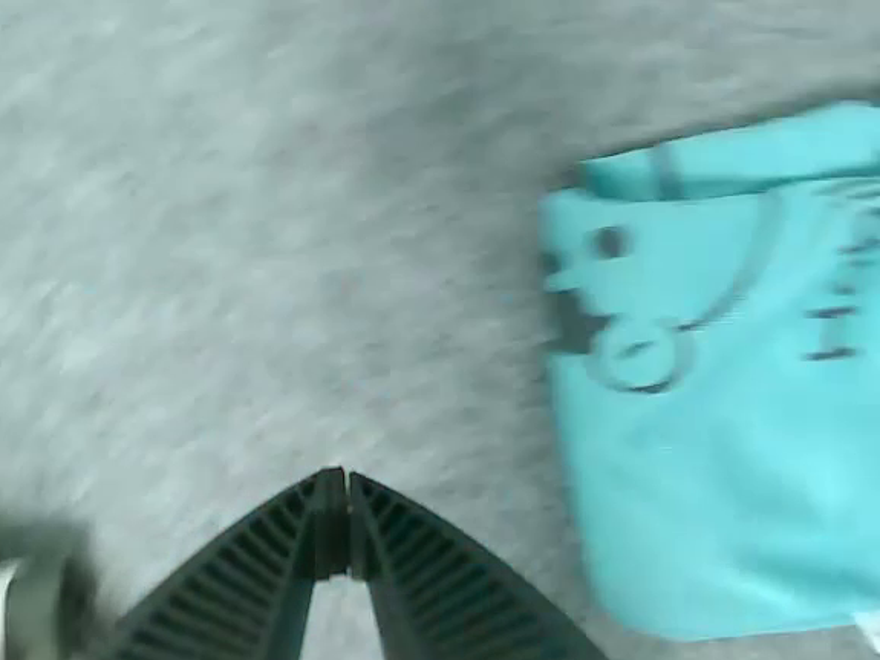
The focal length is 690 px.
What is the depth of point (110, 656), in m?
0.085
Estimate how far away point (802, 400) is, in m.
0.211
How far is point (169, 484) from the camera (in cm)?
23.6
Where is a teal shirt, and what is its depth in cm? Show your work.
Position in the image: (715, 274)
Edge pixels: (710, 133), (710, 636)
Apparent span = 636 - 133 = 503 px
Physical span ~ 14.8 cm
Distance = focal length * physical span / apparent span = 690 * 14.8 / 503 = 20.3 cm
